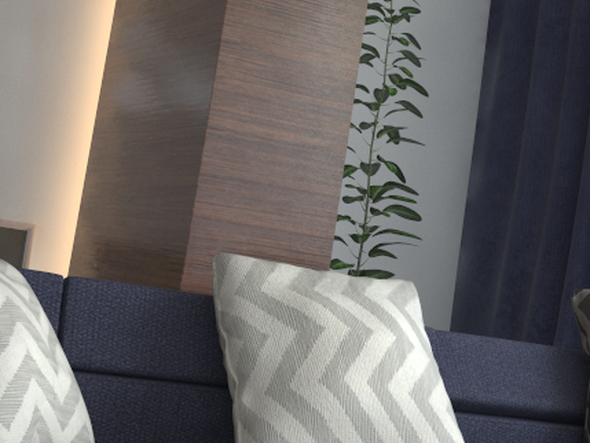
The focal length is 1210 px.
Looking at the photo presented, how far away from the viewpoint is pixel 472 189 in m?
5.02

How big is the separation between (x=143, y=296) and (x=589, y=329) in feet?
3.55

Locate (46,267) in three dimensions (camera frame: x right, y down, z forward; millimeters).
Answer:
(-895, 163, 4387)

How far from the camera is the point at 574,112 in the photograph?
4.53 meters

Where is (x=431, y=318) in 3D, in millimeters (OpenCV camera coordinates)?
(546, 383, 5003)

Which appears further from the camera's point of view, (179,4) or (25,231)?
(25,231)

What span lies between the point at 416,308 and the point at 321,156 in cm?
116

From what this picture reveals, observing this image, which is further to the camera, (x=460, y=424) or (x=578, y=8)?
(x=578, y=8)

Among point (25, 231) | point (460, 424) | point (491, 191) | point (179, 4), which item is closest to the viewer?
point (460, 424)

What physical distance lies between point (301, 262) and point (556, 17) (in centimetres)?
177

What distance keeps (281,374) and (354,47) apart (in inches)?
64.5

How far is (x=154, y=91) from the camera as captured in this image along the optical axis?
3.81m

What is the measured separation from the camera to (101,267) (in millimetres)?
3994

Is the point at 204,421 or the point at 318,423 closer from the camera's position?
the point at 318,423

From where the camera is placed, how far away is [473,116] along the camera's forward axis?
5.07 metres

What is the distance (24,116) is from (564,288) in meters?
2.02

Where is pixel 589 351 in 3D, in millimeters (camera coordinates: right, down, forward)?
(658, 286, 2805)

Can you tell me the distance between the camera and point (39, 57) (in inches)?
171

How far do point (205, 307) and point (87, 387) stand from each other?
284 millimetres

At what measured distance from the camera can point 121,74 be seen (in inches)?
163

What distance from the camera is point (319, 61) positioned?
355 centimetres

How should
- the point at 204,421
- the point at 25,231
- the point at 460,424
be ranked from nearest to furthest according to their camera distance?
the point at 204,421
the point at 460,424
the point at 25,231

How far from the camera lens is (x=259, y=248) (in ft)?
11.4
